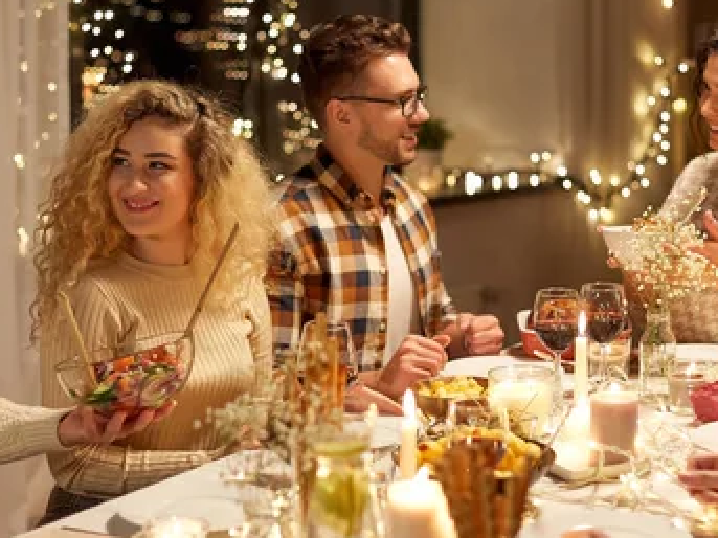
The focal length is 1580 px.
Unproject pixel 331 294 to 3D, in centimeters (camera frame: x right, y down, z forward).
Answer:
(-6, 5, 335)

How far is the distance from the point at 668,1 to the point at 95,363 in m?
4.36

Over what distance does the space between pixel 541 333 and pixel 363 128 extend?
846 millimetres

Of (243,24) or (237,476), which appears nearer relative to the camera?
(237,476)

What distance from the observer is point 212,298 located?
2.93 meters

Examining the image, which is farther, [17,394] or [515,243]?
[515,243]

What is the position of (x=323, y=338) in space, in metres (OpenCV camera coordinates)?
(-0.05, 0.09, 2.11)

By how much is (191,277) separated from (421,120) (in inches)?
30.8

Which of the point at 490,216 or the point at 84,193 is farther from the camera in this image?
the point at 490,216

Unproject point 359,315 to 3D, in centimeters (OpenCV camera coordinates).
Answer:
(0, 10, 339)

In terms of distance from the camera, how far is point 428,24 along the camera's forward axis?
5933 millimetres

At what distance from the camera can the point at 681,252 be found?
2.96 m

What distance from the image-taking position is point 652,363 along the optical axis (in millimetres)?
2896

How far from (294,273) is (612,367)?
81 cm

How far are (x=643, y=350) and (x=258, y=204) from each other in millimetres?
790

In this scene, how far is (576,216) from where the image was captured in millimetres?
6233

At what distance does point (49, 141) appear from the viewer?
13.2ft

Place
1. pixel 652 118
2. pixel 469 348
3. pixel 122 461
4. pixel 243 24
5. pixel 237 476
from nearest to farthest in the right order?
pixel 237 476, pixel 122 461, pixel 469 348, pixel 243 24, pixel 652 118

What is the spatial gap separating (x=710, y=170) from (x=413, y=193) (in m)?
0.71

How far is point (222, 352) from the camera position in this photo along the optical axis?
2.90 metres

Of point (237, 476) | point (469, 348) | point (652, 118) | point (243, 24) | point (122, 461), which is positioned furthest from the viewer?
point (652, 118)

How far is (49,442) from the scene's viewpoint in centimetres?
261

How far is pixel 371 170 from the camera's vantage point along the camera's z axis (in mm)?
3452
